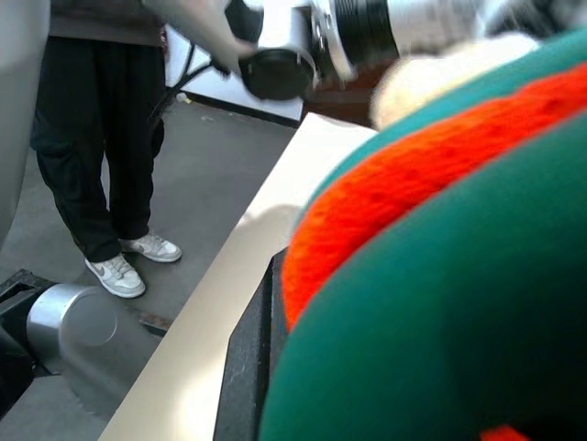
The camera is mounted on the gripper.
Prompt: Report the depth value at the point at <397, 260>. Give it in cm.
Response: Approx. 5.7 cm.

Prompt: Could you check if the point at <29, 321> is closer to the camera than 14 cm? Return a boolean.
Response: False

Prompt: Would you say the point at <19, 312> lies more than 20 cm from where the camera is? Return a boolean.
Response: True

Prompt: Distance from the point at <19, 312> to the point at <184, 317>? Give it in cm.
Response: Approx. 19.8 cm.

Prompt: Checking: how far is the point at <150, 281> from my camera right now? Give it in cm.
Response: Approx. 125.8 cm.

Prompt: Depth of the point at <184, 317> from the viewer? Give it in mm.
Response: Approx. 280 mm.

